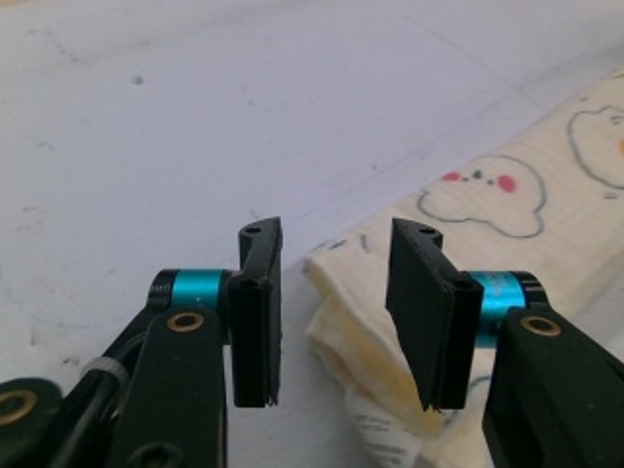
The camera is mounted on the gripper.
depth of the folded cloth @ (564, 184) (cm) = 18
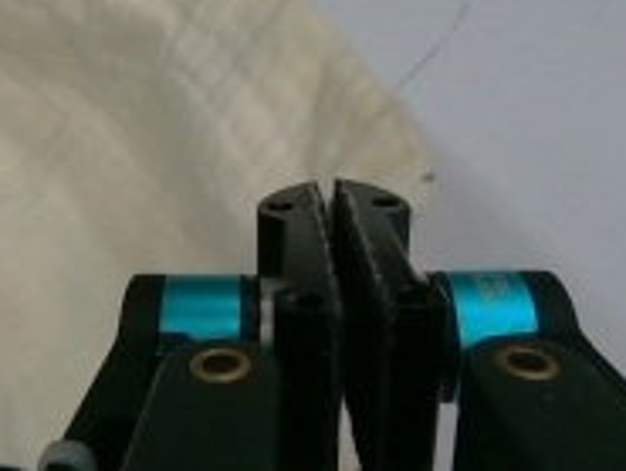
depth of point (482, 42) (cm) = 22
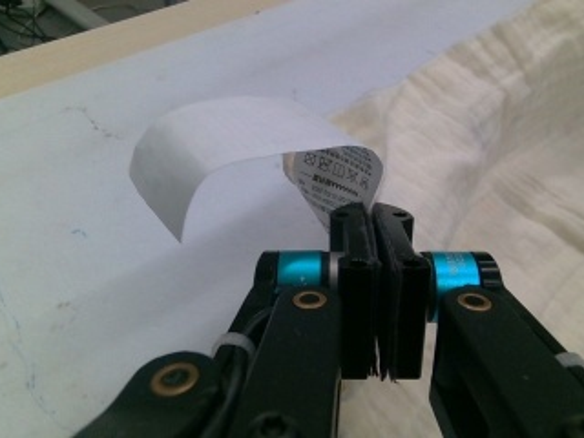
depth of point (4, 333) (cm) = 16
